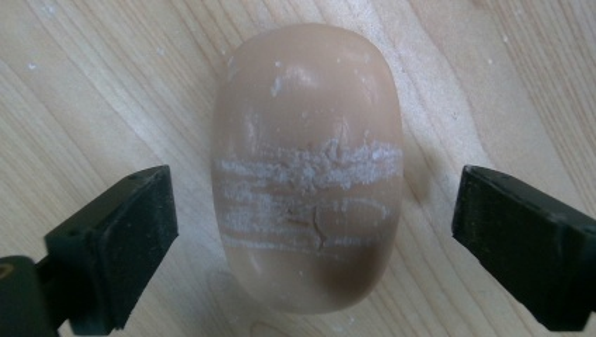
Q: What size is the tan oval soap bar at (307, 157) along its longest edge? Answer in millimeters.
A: It's 83 millimeters long.
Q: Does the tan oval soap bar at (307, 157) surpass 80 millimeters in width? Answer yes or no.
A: No.
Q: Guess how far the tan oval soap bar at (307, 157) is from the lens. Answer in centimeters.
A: The tan oval soap bar at (307, 157) sits about 8.2 centimeters away.
